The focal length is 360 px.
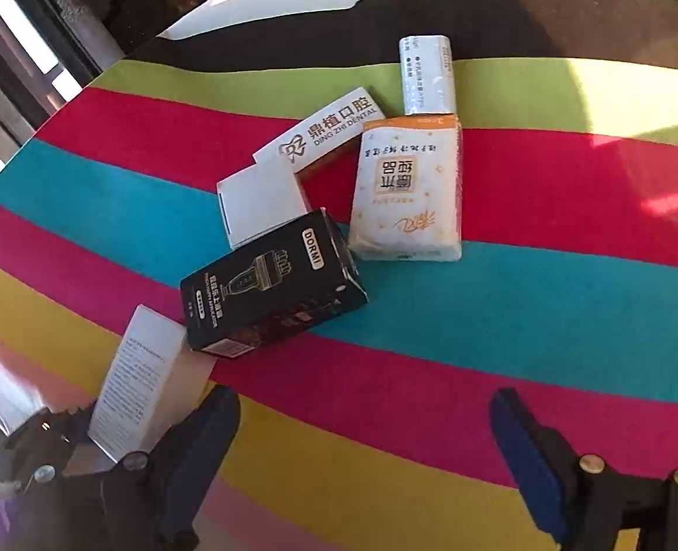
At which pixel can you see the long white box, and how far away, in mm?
(139, 383), 157 mm

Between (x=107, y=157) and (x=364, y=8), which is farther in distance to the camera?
(x=107, y=157)

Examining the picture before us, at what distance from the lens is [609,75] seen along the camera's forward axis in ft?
0.405

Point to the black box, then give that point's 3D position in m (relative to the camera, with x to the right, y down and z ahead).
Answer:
(273,289), at (-0.028, 0.006, 0.152)

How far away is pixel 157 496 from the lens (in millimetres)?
64

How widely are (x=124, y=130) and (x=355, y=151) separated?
0.610 feet

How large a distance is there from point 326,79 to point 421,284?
0.495 feet

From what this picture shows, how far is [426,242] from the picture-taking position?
0.154 m

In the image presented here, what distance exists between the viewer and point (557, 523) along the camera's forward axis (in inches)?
2.17

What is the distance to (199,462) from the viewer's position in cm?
8.2

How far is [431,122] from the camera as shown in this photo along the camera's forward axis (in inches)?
6.51

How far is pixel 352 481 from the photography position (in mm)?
126

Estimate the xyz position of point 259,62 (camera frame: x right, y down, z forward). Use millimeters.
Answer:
(-63, -162, 237)

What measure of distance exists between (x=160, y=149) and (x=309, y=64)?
121mm

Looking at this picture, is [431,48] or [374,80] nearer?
[431,48]

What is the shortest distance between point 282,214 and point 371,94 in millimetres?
101

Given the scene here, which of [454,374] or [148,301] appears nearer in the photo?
[454,374]

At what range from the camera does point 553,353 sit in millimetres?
120

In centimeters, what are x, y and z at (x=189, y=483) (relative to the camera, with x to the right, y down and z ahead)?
(-3.9, 5.2, 7.5)
